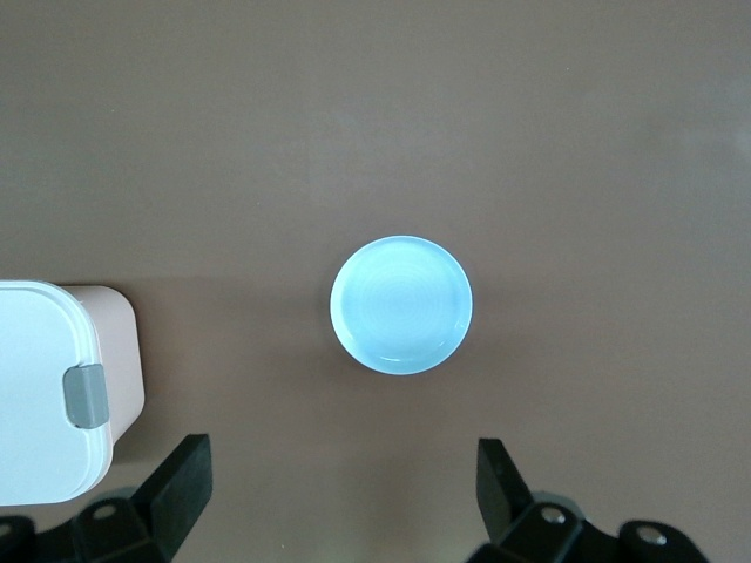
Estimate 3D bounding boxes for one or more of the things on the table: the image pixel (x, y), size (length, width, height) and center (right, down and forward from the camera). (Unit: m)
light blue bowl: [400, 305], [0.180, 0.178, 0.019], [0.034, 0.032, 0.601] m

